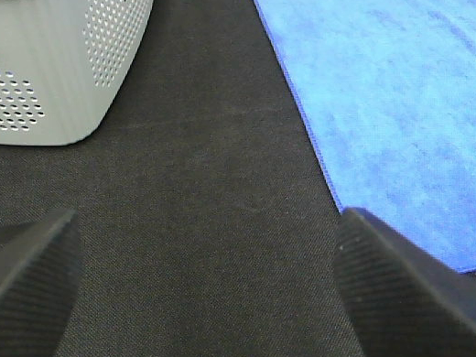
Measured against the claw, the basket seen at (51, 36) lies left.
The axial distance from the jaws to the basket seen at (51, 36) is 245 mm.
